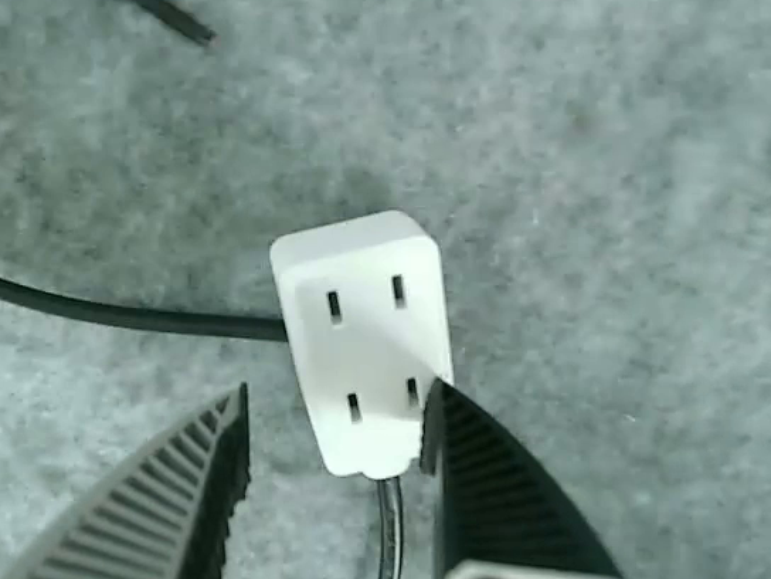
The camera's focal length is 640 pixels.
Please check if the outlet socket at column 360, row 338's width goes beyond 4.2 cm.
Nope.

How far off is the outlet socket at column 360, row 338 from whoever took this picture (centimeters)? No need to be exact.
Around 12 cm.

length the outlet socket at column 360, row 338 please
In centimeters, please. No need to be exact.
Around 5 cm.

